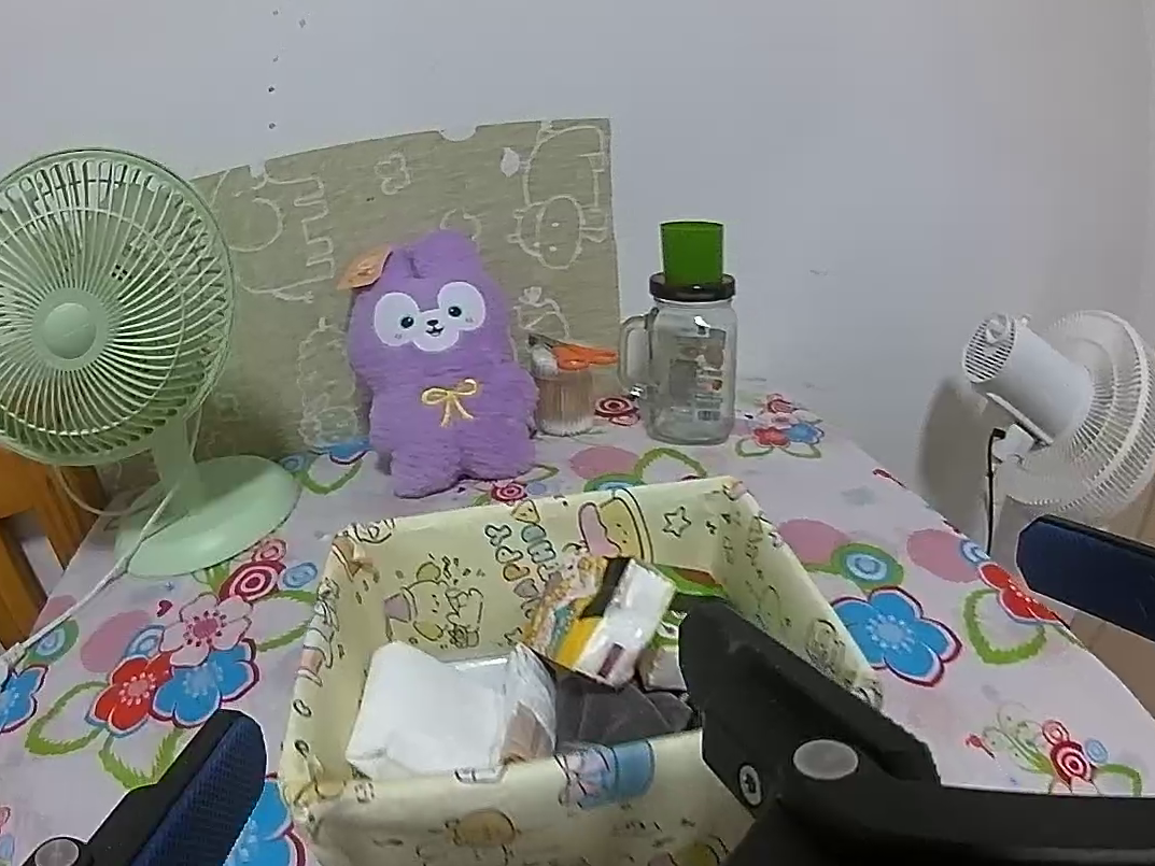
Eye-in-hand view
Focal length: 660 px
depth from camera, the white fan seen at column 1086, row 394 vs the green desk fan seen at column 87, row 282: farther
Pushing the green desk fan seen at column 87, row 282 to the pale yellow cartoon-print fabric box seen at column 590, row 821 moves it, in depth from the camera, closer
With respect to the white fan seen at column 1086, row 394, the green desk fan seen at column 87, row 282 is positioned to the left in the frame.
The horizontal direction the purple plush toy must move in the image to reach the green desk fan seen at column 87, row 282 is left.
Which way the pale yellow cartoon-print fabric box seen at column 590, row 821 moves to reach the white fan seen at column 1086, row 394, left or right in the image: right.
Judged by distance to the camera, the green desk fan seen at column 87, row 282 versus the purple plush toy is closer.
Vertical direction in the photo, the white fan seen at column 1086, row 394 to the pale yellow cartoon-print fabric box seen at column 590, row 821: down.
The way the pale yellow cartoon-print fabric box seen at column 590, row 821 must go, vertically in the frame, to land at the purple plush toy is up.
